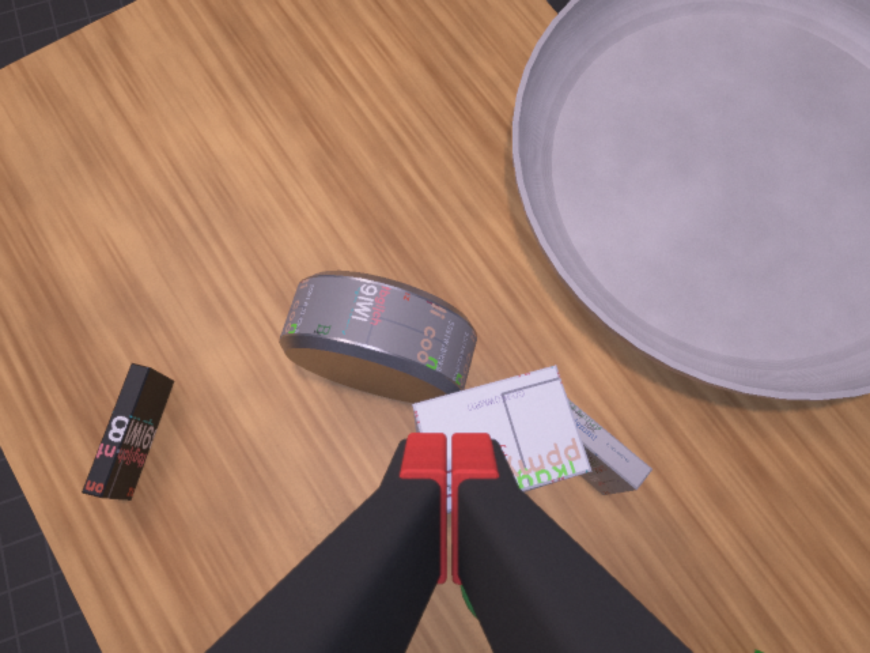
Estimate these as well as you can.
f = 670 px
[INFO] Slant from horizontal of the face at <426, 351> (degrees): 34
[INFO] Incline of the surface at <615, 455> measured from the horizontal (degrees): 0
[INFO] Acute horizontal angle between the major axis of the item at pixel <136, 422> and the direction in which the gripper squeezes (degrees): 76
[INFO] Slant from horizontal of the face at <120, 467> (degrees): 89
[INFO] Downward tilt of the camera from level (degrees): 74
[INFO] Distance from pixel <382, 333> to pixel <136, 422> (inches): 5.3
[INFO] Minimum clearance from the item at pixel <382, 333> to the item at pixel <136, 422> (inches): 2.5
